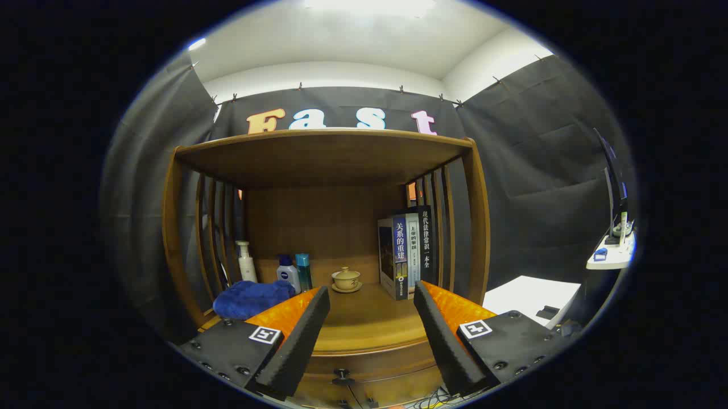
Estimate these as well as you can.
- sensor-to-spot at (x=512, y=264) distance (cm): 82.5
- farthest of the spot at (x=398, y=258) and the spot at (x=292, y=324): spot at (x=398, y=258)
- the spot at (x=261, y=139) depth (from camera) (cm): 20.5
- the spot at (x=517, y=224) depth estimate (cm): 82.7
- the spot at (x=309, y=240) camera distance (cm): 53.3
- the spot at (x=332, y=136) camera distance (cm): 23.0
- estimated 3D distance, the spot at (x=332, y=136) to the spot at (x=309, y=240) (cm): 39.3
